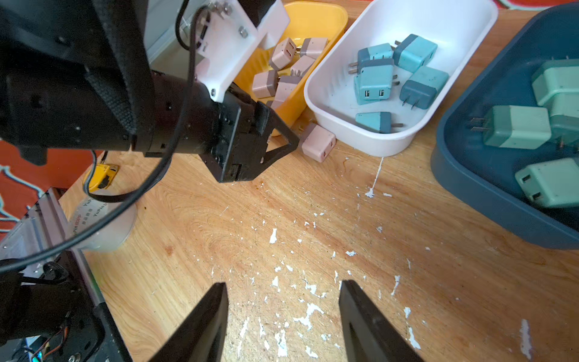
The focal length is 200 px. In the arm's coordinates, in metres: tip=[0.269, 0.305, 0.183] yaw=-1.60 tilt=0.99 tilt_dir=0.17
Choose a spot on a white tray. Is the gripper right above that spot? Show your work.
White tray: pixel (455, 23)
Where the gripper would land: (325, 294)
Offset right in the picture ≈ 0.229 m
Offset up in the picture ≈ 0.336 m
Picture right, in the arm's axes = (cos(yaw), sin(yaw)) = (cos(-1.60), sin(-1.60)) = (-0.029, -1.000)
Picture up, in the arm's axes = (-sin(yaw), cos(yaw)) = (1.000, -0.029)
Move = offset right · picture right + offset up · picture up = 0.229 · (-0.029, -1.000) + 0.336 · (1.000, -0.029) = (0.329, -0.239) m
Target = tip + move = (0.269, 0.305) + (0.329, -0.239) = (0.598, 0.066) m
Distance to move = √(0.329² + (-0.239)²) = 0.407 m
Lined up (within 0.02 m)? 0.407 ≥ 0.02, so no
